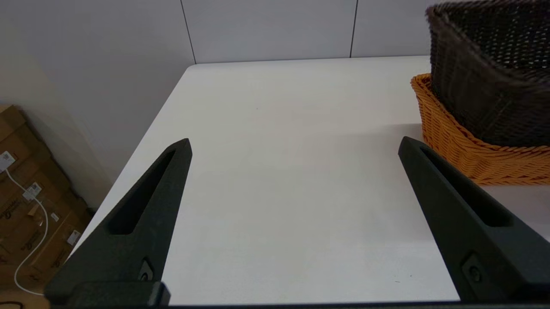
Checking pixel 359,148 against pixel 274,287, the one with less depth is pixel 274,287.
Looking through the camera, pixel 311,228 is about 329 mm away.
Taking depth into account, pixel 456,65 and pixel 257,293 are 329 mm apart.
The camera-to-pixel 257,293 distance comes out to 272 mm.
